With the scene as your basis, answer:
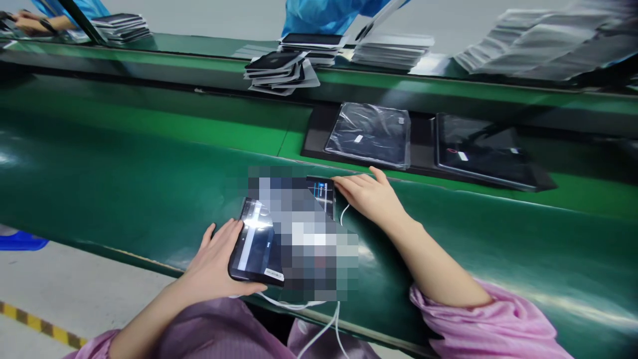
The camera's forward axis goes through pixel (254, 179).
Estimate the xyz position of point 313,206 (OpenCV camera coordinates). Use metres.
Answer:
(0.108, 0.065, 0.289)

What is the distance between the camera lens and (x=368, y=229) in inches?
11.48

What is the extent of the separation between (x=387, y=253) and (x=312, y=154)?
0.28 m

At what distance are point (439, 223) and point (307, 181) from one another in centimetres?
26.2

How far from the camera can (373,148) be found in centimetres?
35.0

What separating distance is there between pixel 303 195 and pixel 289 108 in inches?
15.41

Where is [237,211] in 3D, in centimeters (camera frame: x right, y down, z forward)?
(-3.4, 8.6, 31.6)

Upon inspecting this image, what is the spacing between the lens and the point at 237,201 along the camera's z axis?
326 mm

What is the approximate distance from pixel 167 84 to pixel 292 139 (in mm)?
608

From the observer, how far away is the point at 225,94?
564mm

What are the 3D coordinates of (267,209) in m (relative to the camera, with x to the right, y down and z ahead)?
(0.025, 0.072, 0.291)

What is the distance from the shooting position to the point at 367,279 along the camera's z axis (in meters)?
0.25

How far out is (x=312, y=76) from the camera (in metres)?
0.51

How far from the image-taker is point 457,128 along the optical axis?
0.38 meters

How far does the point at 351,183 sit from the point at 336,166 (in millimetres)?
100

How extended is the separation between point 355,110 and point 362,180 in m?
0.30

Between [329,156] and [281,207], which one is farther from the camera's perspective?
[329,156]

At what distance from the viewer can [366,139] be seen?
0.37 m

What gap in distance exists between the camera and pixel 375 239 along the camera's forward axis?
0.28 metres
